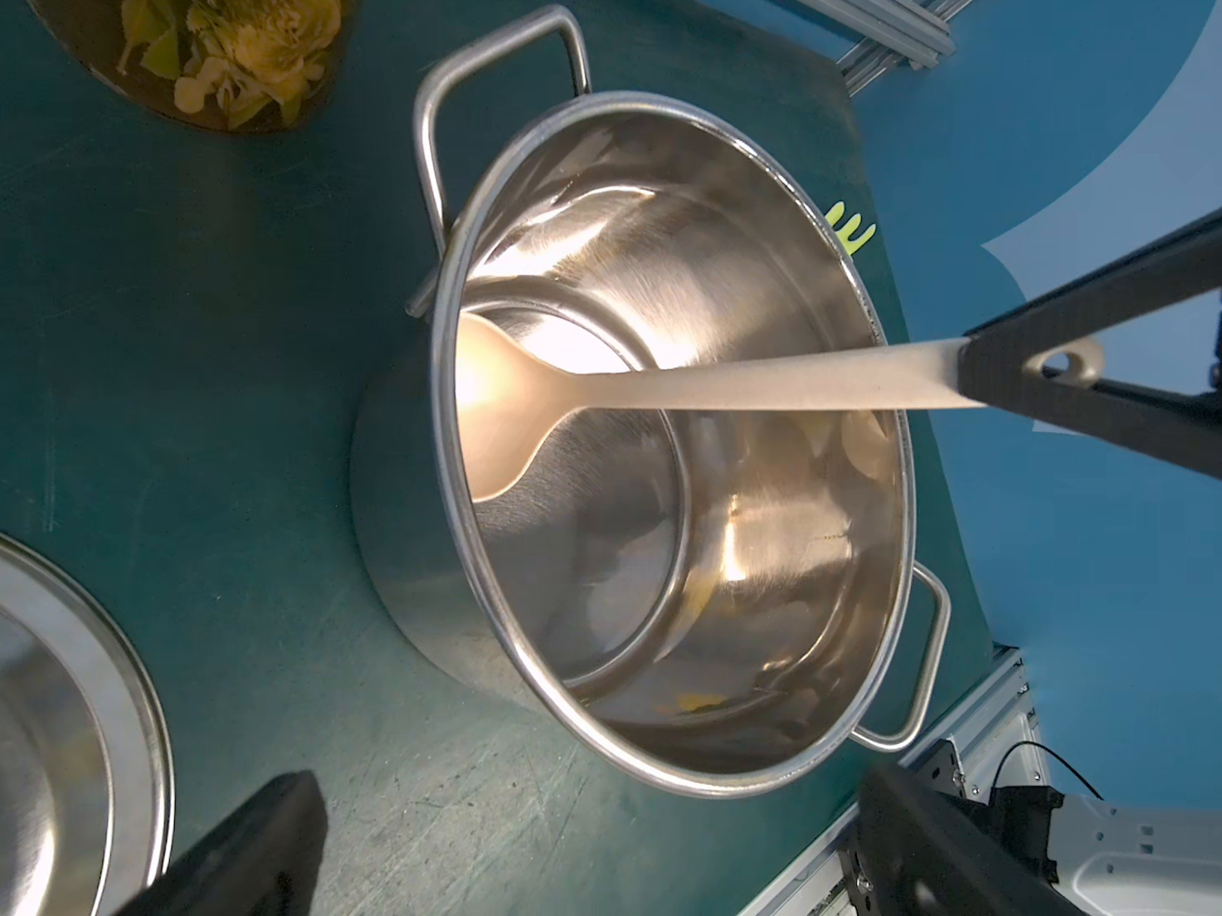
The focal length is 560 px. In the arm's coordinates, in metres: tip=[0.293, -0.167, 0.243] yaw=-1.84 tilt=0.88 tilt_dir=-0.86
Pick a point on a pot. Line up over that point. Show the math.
Pot: at (671, 592)
Where the gripper would land: (341, 646)
Gap right in the picture ≈ 0.216 m
Gap up in the picture ≈ 0.020 m
Picture right, in the arm's axes = (cos(yaw), sin(yaw)) = (cos(-1.84), sin(-1.84)) = (-0.266, -0.964)
Picture up, in the arm's axes = (-sin(yaw), cos(yaw)) = (0.964, -0.266)
Move = gap right * picture right + gap up * picture up = 0.216 * (-0.266, -0.964) + 0.020 * (0.964, -0.266) = (-0.038, -0.214) m
Goal = tip + move = (0.293, -0.167) + (-0.038, -0.214) = (0.255, -0.381) m
Length of the move = sqrt((-0.038)^2 + (-0.214)^2) = 0.217 m
Lined up before moving (within 0.02 m)? 0.217 >= 0.02, so no
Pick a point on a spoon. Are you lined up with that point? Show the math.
Spoon: at (522, 395)
Where the gripper would land: (341, 646)
Gap right in the picture ≈ 0.065 m
Gap up in the picture ≈ 0.117 m
Picture right, in the arm's axes = (cos(yaw), sin(yaw)) = (cos(-1.84), sin(-1.84)) = (-0.266, -0.964)
Picture up, in the arm's axes = (-sin(yaw), cos(yaw)) = (0.964, -0.266)
Move = gap right * picture right + gap up * picture up = 0.065 * (-0.266, -0.964) + 0.117 * (0.964, -0.266) = (0.095, -0.094) m
Goal = tip + move = (0.293, -0.167) + (0.095, -0.094) = (0.388, -0.261) m
Length of the move = sqrt(0.095^2 + (-0.094)^2) = 0.134 m
Lined up (within 0.02 m)? 0.134 >= 0.02, so no
